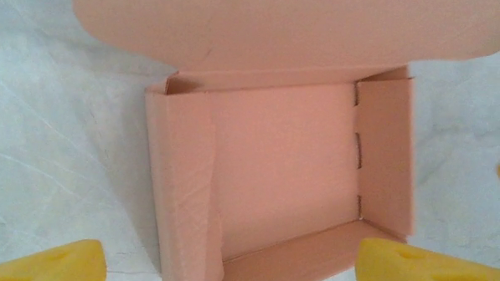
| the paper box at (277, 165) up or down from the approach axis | down |
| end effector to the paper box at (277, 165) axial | 10.6cm |
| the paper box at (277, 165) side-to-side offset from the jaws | right 3.1cm |
